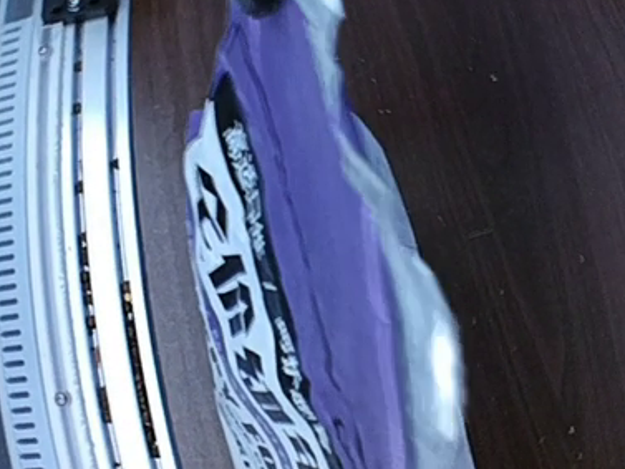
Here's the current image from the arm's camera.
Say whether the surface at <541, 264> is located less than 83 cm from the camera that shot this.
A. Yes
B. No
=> A
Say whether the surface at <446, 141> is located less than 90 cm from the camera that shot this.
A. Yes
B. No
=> A
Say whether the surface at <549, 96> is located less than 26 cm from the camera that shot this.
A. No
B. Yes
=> A
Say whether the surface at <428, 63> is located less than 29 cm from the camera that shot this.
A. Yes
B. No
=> B
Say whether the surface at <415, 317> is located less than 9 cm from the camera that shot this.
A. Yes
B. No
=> A
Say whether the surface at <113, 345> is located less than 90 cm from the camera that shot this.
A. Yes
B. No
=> A
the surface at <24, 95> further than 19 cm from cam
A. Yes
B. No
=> A
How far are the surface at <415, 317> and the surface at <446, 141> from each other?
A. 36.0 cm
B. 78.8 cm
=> A
